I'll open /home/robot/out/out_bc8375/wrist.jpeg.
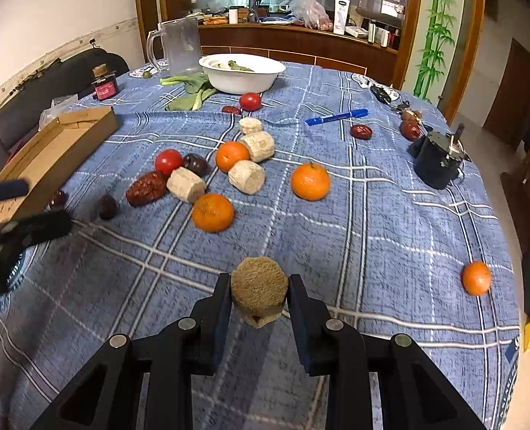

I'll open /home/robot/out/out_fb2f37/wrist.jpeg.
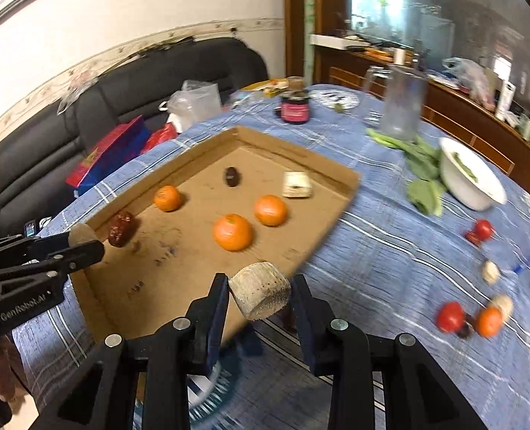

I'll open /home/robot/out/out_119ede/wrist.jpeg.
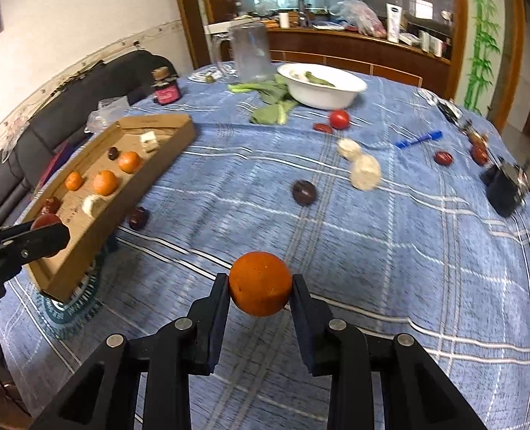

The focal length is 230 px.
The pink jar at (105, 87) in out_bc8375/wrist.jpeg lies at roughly 37.9 cm from the camera.
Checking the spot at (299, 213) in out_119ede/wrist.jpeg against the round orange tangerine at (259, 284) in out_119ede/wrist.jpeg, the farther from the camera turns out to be the spot at (299, 213) in out_119ede/wrist.jpeg.
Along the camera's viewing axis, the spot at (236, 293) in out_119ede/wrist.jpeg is 10.2 cm out.
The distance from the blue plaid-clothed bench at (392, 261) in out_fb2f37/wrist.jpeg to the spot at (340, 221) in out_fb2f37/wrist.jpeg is 7.5 cm.
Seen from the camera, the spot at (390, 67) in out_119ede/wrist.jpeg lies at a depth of 65.2 cm.
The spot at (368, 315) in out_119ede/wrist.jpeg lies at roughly 15.2 cm from the camera.
